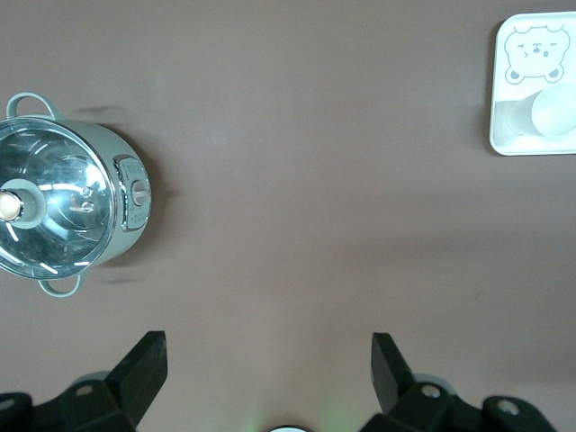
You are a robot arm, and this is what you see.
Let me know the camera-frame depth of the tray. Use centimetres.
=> 58.6
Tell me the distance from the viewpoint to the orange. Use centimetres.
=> Orange not visible
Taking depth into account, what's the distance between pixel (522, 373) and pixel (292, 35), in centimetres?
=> 75.6
